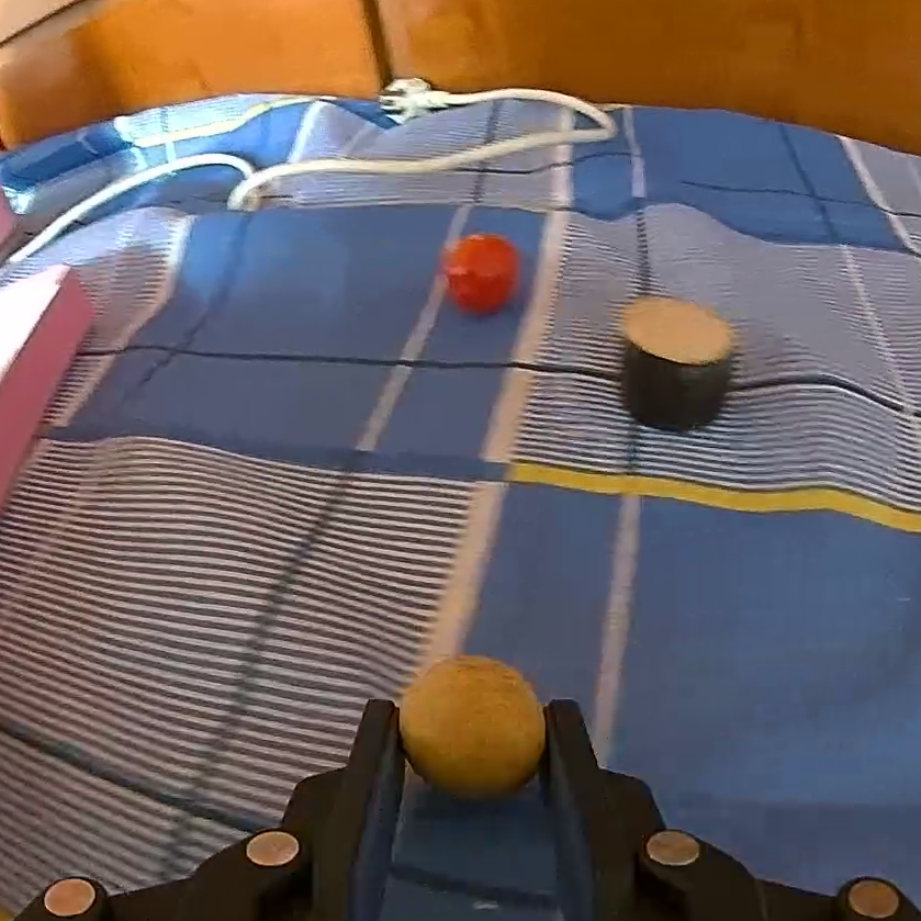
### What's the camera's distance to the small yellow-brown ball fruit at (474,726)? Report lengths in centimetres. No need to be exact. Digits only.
10

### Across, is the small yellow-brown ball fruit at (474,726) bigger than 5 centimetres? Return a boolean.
False

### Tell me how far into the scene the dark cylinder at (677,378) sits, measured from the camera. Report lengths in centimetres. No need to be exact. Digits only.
17

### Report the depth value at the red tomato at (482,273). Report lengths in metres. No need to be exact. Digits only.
0.22

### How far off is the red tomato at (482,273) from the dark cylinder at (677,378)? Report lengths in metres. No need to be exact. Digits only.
0.08

